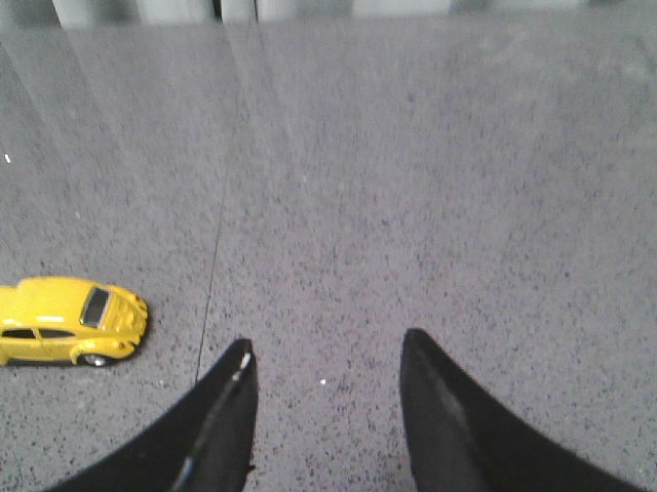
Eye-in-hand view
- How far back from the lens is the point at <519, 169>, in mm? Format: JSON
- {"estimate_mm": 413}
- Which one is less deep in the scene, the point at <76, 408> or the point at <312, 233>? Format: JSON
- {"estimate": "point at <76, 408>"}
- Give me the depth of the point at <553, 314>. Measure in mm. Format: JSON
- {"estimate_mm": 319}
